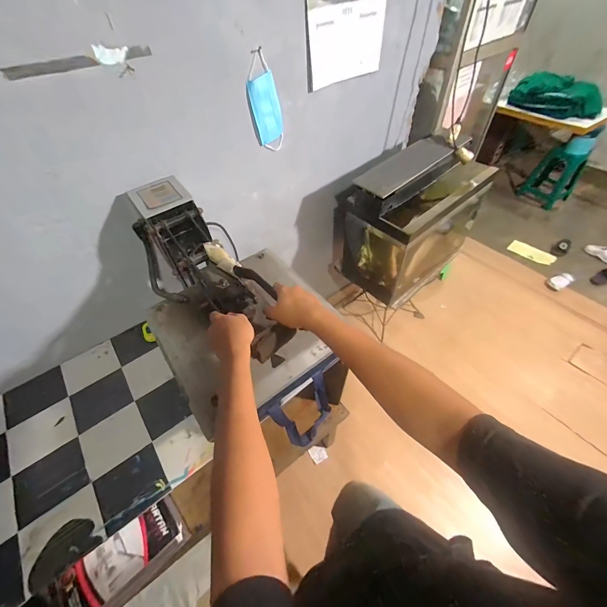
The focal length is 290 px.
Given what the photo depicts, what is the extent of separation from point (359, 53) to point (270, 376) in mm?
1107

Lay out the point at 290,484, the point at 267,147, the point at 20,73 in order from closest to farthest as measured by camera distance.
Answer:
the point at 20,73
the point at 267,147
the point at 290,484

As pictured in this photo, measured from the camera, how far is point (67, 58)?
58.2cm

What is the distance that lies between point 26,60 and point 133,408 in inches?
30.52

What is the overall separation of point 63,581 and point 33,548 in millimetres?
365

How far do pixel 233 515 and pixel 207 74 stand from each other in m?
0.955

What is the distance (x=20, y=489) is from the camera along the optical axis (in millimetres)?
646

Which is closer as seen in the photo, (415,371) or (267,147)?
(415,371)

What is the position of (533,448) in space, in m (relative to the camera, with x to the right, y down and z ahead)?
(0.222, 0.140, 0.277)

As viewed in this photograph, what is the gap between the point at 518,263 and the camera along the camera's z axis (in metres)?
2.369

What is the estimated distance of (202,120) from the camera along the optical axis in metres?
0.798

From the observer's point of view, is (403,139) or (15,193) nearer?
(15,193)

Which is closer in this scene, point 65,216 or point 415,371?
point 415,371

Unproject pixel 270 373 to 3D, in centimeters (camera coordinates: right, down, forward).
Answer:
(-7.0, 14.7, 60.0)

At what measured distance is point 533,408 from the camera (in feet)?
5.176

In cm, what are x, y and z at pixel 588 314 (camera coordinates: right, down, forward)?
(202.5, 8.0, 203.5)

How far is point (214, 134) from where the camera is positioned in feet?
2.741

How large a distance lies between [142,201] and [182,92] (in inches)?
11.89

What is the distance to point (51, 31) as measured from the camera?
553 millimetres

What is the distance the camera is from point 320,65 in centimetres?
91.0

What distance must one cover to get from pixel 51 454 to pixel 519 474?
3.071ft

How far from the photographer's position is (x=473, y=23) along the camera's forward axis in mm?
1134

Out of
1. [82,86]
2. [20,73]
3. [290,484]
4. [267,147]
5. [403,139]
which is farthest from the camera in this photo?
[403,139]
